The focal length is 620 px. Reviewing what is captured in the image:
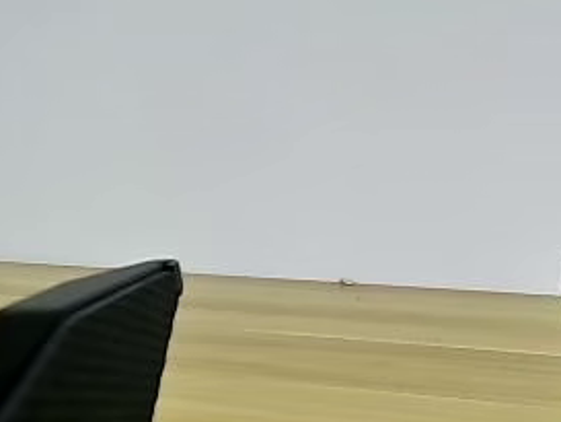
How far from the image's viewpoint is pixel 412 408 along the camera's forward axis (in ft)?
1.28

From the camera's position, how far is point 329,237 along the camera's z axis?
72.3 cm

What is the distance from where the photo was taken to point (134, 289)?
0.09 metres

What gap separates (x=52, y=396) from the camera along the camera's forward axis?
6.9 centimetres
